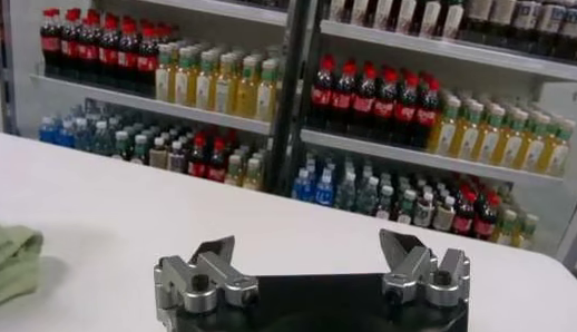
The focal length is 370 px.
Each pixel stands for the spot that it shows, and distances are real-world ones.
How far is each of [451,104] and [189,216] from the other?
999mm

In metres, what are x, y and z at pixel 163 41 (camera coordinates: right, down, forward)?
(-0.442, -0.439, 1.313)

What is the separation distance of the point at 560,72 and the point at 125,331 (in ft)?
4.41

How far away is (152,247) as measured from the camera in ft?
1.35

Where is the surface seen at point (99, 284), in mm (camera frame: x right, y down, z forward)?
(-176, 110, 349)

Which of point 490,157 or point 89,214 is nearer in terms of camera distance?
point 89,214

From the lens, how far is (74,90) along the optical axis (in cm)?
133.3

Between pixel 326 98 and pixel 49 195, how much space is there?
91.3 cm

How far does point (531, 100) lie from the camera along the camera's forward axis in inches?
57.01

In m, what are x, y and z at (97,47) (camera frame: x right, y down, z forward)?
(-0.665, -0.413, 1.299)

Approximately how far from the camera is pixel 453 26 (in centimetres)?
113.8

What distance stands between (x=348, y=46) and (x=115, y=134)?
0.95m

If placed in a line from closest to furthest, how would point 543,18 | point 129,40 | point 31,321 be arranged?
point 31,321 → point 543,18 → point 129,40

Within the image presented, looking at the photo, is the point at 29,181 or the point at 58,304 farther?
the point at 29,181

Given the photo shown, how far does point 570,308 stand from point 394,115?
0.88 metres

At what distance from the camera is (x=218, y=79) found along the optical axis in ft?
4.17

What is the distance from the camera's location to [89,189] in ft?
1.64

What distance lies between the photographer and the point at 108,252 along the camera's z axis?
39.3 centimetres

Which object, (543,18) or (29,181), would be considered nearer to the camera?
(29,181)

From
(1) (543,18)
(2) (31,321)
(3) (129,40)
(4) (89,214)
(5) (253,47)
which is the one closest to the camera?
(2) (31,321)

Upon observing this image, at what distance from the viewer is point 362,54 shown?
1436 millimetres

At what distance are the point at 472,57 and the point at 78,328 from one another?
1.20 m

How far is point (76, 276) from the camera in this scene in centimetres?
35.4
